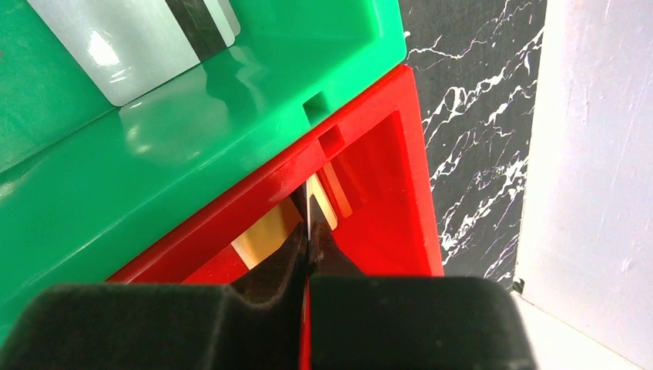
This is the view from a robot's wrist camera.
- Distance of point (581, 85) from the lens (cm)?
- 32.2 cm
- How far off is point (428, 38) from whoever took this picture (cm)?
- 21.0 cm
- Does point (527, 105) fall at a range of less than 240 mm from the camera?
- no
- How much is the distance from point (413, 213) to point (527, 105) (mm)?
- 272 mm
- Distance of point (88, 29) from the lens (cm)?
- 11.0 cm
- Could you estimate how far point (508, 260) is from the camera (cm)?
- 46.3 cm
